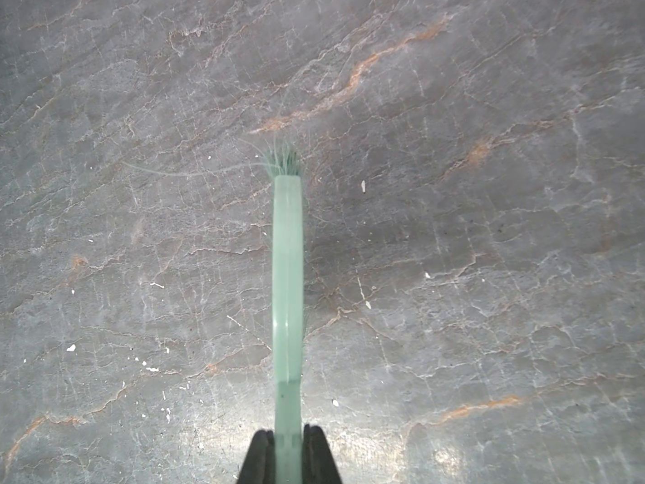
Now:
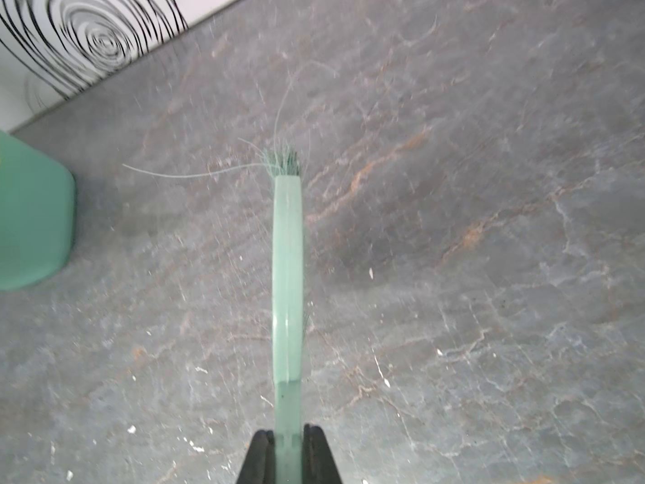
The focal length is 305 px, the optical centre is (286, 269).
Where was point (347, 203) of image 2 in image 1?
[343, 101]
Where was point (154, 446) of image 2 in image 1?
[99, 365]
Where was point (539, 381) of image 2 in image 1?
[523, 307]
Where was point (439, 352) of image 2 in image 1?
[427, 275]
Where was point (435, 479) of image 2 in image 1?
[406, 399]
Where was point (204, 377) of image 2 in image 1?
[161, 294]
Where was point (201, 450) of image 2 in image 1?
[155, 370]
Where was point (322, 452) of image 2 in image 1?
on the gripper
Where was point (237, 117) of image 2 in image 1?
out of view
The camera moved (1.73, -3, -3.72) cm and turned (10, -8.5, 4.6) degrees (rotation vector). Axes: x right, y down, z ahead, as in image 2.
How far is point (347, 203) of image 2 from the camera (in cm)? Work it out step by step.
In image 1: (343, 101)
Lens distortion: small, but non-square pixels can throw off triangulation
Estimated depth ≈ 30.3 cm
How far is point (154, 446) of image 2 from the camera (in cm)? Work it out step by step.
In image 1: (99, 365)
Lens distortion: small, but non-square pixels can throw off triangulation
Estimated depth ≈ 34.3 cm
